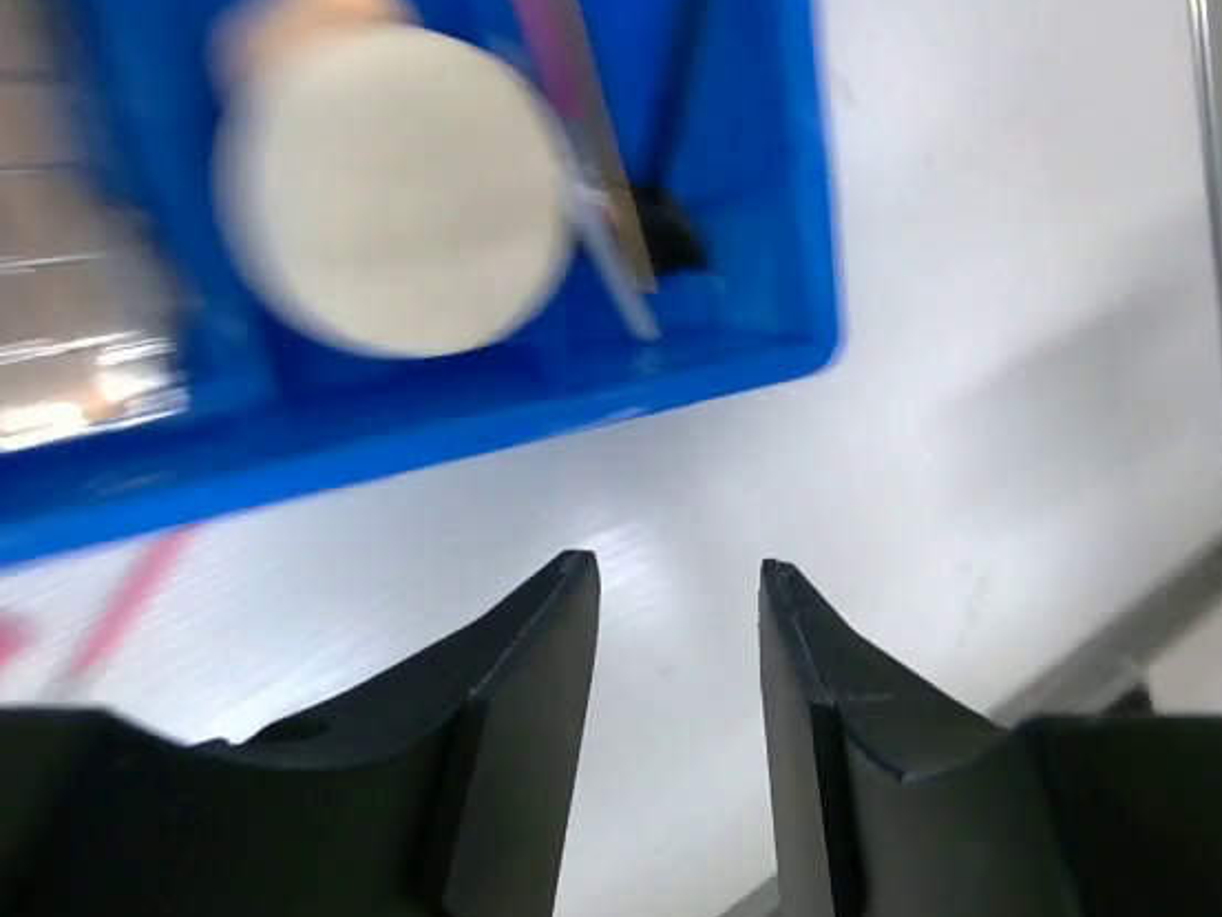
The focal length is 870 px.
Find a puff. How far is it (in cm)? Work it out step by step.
Pixel: (396, 188)
Opposite edges: (215, 191), (566, 191)
Apparent size = 566 - 215 = 351 px
Real size ≈ 9.7 cm
Distance = focal length × real size / apparent size = 870 × 9.7 / 351 = 24.0 cm
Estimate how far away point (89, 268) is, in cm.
21.6
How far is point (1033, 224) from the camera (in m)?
0.431
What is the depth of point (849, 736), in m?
0.073
